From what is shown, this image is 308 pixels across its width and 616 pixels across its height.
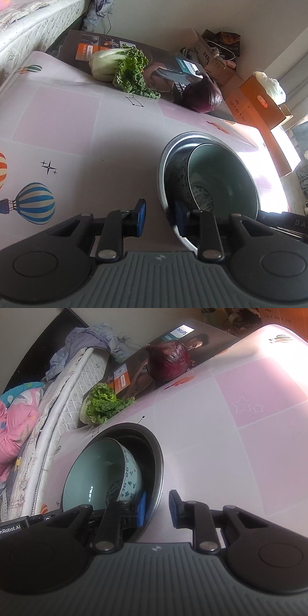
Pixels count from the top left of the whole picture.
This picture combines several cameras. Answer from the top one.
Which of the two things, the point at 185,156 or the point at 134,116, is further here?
the point at 134,116

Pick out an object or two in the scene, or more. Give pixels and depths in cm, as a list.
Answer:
- flat printed box (158, 64): 50.7 cm
- red cabbage (203, 95): 38.8 cm
- larger steel bowl (164, 171): 16.7 cm
- pink-and-white balloon-print cloth (68, 123): 20.4 cm
- pale green ceramic bowl (222, 175): 21.6 cm
- green leafy cabbage (120, 66): 30.2 cm

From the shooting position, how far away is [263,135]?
0.819m

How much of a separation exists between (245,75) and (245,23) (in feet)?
1.987

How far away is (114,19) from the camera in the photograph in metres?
1.168

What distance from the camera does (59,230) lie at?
0.242 ft

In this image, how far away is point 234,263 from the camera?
0.162ft

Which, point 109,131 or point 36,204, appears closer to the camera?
point 36,204

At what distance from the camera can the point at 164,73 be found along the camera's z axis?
0.490 metres

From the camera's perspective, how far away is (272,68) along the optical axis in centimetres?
103.8

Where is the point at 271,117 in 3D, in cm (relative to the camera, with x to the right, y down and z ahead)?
(60.9, -19.7, 76.3)

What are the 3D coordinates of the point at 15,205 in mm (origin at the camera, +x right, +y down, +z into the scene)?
(-135, 48, 128)

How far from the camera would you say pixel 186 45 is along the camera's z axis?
1.435 meters

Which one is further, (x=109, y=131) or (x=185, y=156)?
(x=109, y=131)

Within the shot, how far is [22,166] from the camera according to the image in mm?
150

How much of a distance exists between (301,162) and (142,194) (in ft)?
8.448

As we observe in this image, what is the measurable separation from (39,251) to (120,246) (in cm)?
3.5

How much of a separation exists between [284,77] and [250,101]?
0.685 metres
